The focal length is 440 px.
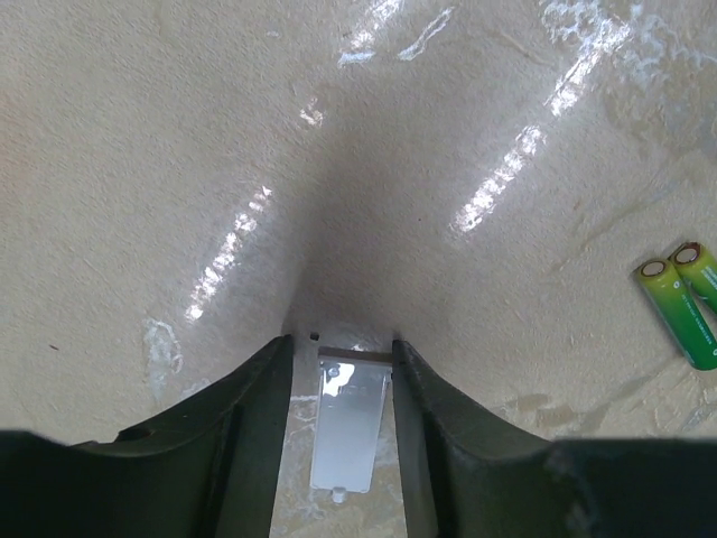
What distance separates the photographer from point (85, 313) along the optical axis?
146mm

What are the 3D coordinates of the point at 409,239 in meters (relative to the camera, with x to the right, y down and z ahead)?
(0.014, -0.010, 0.137)

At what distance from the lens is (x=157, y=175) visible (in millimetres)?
129

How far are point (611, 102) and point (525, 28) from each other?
0.032 meters

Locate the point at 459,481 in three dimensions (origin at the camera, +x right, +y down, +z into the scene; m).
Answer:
(0.010, 0.022, 0.046)

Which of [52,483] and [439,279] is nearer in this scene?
[52,483]

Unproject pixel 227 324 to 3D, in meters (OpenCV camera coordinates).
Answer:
(-0.047, 0.018, 0.148)

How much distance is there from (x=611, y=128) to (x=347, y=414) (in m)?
0.127

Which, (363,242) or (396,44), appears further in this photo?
(363,242)

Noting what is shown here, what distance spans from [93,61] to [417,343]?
0.128 m

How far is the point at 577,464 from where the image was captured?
0.032m

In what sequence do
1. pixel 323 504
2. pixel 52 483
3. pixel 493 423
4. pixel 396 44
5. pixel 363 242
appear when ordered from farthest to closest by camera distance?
pixel 323 504, pixel 363 242, pixel 396 44, pixel 493 423, pixel 52 483

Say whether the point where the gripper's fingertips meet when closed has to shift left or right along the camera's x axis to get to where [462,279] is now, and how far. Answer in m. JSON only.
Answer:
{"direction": "right", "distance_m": 0.039}

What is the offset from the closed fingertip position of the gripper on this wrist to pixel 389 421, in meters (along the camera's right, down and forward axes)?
(0.017, 0.032, 0.015)

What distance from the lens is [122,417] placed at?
0.532 feet

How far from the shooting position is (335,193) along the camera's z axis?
132 millimetres

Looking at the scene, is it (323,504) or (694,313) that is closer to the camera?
(694,313)

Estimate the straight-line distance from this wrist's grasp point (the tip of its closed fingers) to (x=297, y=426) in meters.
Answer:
0.041

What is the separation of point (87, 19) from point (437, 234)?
11.3 cm

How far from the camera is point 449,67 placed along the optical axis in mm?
119

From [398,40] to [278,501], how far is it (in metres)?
0.174

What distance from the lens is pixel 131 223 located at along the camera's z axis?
0.135 metres

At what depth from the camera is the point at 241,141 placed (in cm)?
12.6

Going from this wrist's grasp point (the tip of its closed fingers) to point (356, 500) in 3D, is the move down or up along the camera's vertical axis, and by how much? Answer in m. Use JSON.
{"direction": "down", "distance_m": 0.069}

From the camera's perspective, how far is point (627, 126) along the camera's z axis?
124mm

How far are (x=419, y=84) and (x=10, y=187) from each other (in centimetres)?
12.6

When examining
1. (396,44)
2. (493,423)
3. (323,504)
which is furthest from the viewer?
(323,504)
